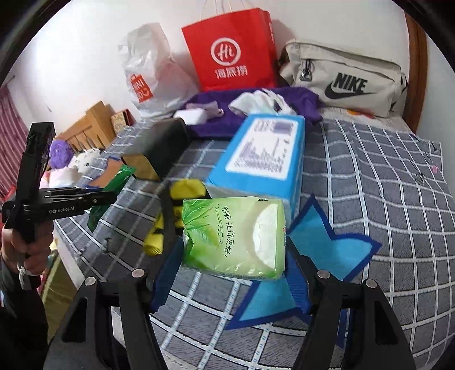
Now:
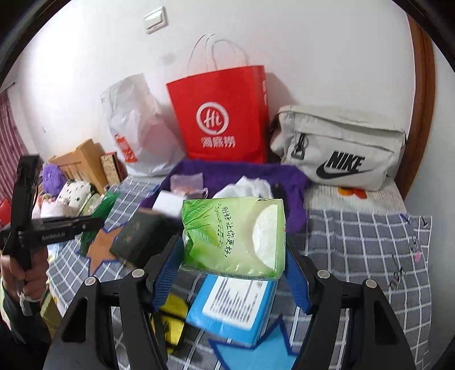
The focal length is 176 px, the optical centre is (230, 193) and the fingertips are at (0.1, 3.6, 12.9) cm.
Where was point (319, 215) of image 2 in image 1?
[332, 121]
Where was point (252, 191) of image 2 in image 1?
[268, 98]
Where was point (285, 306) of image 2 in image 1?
[316, 186]
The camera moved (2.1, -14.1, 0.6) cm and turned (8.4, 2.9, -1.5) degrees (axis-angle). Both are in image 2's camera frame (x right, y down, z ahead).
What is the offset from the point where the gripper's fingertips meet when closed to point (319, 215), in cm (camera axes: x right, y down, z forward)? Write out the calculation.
Same point in image 1: (332, 121)
Lens distortion: too large to triangulate
Depth by eye ≈ 32.1 cm
Right of the camera ≈ 17.8 cm
Down from the camera ≈ 4.3 cm
From the fingertips = (right, down, depth) − fingertips = (17.8, 4.3, 32.1) − (0.1, 3.6, 12.9) = (17.7, 0.7, 19.2) cm
Would the fingertips close on that exact spot? no
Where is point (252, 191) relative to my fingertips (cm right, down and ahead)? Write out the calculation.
Same point in image 1: (268, 98)
Lens distortion: too large to triangulate
Depth by eye ≈ 33.8 cm
Right of the camera = (x − centre x) × depth ÷ focal length = (252 − 230) × 33.8 ÷ 176 = 4.2 cm
Down from the camera = (y − centre y) × depth ÷ focal length = (191 − 193) × 33.8 ÷ 176 = -0.4 cm
From the fingertips = (right, down, depth) − fingertips = (4.2, -0.4, 33.8) − (0.1, 3.6, 12.9) = (4.1, -4.0, 20.9) cm
Would the fingertips close on that exact spot? no
